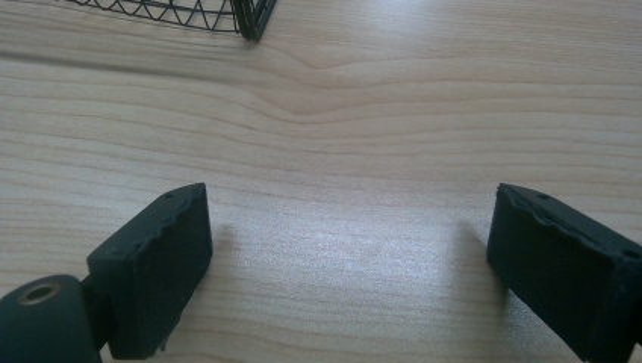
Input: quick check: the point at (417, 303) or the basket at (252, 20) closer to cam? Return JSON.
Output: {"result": "point at (417, 303)"}
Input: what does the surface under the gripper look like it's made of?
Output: wood or wood-effect laminate
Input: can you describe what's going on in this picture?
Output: two dark gripper fingers reach in from the lower left and lower right over a light, wood-grained surface. the space between them is empty. at the top left, the corner of a dark wire mesh object is just in view.
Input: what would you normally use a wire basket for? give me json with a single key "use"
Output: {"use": "holding or storing items"}
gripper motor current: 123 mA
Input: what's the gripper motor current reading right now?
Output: the gripper motor current is 123 mA.
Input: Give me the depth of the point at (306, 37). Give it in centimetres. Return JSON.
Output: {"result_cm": 14.7}
